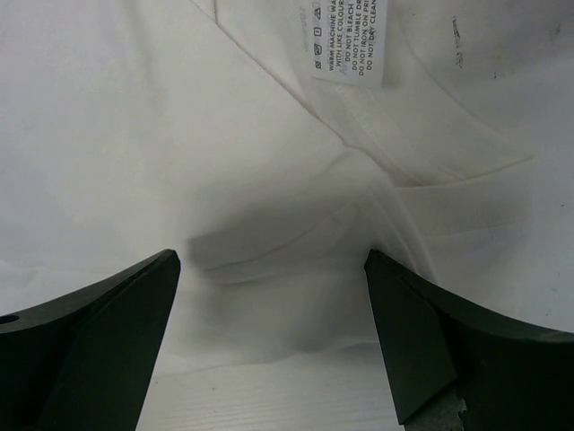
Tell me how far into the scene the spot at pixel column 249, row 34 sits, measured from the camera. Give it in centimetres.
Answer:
12.7
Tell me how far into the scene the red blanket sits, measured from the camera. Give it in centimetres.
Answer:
red blanket not found
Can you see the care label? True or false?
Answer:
true
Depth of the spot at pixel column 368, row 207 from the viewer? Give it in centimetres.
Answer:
14.3
